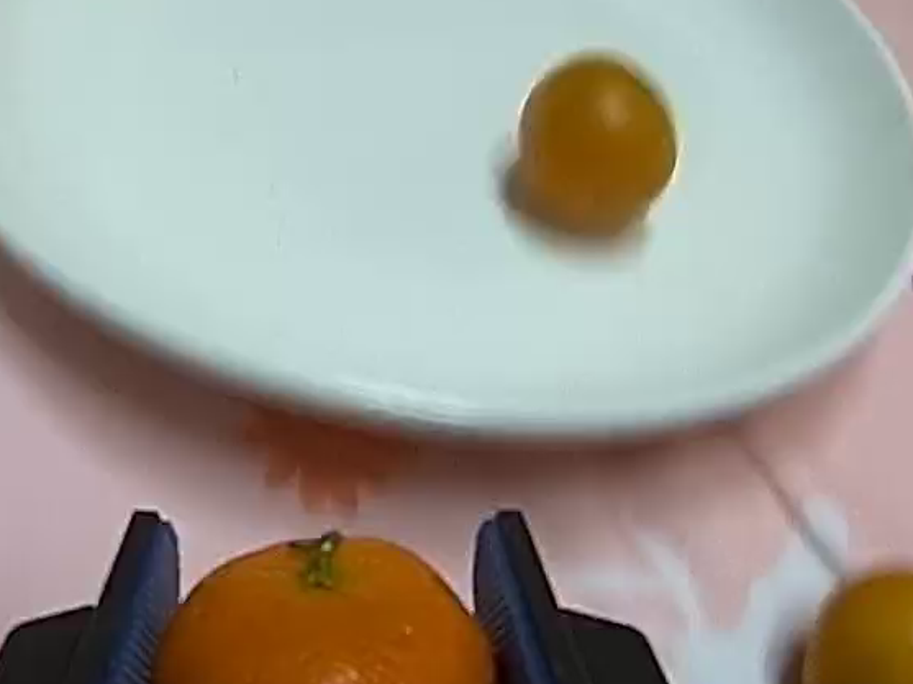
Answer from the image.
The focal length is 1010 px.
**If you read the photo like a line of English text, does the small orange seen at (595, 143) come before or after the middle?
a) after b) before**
a

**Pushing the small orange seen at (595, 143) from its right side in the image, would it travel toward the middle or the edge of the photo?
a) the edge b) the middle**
b

